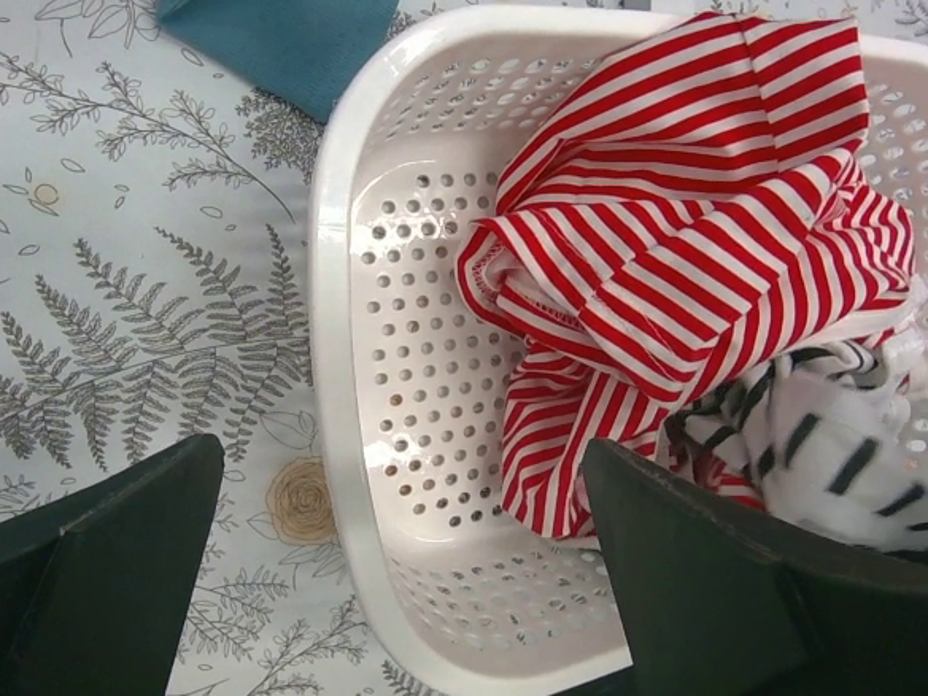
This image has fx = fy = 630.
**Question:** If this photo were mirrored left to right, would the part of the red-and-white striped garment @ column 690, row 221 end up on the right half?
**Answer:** no

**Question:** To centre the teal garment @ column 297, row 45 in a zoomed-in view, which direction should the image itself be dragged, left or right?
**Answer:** right

